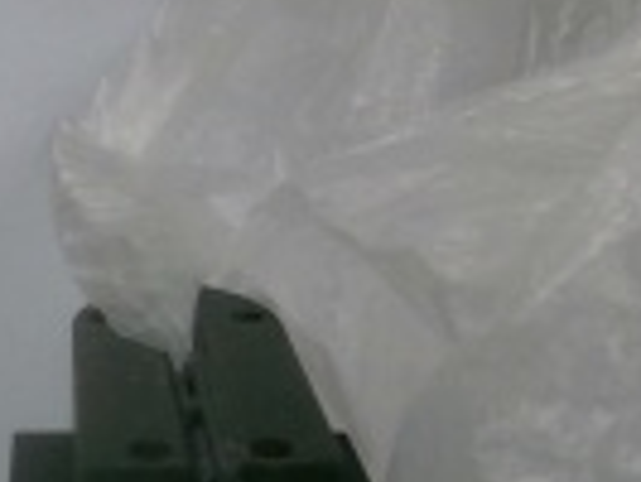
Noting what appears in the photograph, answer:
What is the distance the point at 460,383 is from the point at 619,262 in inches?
1.22

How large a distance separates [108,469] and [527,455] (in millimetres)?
76

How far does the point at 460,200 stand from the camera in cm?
15.9

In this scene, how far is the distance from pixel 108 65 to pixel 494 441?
130 millimetres

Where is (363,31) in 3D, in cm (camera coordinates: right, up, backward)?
(0.5, 3.1, -16.2)

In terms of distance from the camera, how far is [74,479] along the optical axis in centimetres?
8.5

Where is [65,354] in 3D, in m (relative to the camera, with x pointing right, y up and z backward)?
(-0.046, -0.020, -0.185)

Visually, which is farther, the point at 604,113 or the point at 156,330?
the point at 604,113

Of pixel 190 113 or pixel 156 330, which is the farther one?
pixel 190 113

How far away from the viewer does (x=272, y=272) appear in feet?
0.449

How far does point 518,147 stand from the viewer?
0.168 m

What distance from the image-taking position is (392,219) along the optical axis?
15.3 centimetres

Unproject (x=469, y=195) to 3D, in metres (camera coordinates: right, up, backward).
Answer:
(0.020, 0.006, -0.161)

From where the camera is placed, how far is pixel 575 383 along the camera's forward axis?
0.149 metres

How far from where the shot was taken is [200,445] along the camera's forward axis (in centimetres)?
8.7

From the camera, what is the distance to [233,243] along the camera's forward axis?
5.38 inches

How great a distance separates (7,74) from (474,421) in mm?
138

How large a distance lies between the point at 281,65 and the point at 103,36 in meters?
0.094

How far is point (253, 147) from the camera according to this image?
6.01 inches
